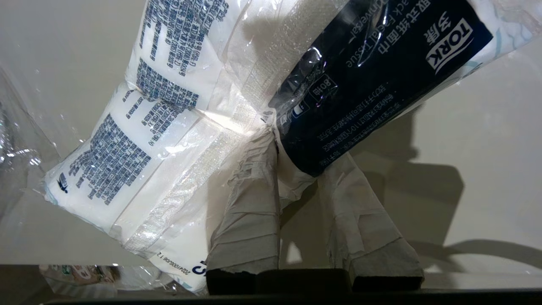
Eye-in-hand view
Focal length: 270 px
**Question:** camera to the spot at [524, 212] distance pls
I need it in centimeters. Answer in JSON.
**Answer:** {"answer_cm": 28.6}

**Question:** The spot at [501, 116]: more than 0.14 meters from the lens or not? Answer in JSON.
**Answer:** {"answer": true}

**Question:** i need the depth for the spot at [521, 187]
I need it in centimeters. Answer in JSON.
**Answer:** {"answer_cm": 27.8}

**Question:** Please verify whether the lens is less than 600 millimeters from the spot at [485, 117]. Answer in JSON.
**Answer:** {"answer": true}

